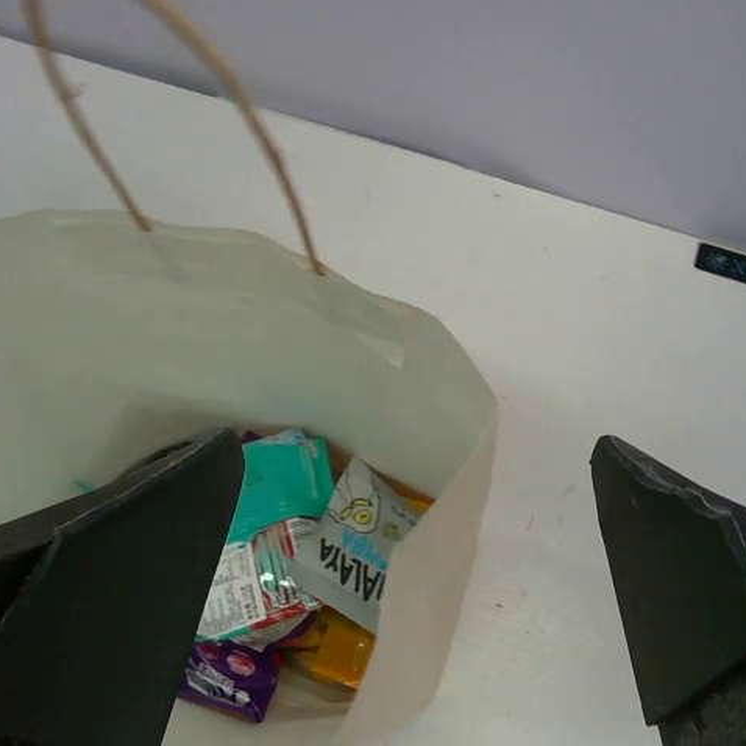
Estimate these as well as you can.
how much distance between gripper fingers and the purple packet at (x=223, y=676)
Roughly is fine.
29 cm
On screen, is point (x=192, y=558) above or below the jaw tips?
Below
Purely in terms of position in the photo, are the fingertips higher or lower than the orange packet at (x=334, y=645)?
Higher
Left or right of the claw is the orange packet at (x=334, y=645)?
Left
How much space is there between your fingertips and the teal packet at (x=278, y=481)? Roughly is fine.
27 cm
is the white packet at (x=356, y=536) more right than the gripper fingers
No
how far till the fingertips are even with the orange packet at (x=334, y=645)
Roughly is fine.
4 cm
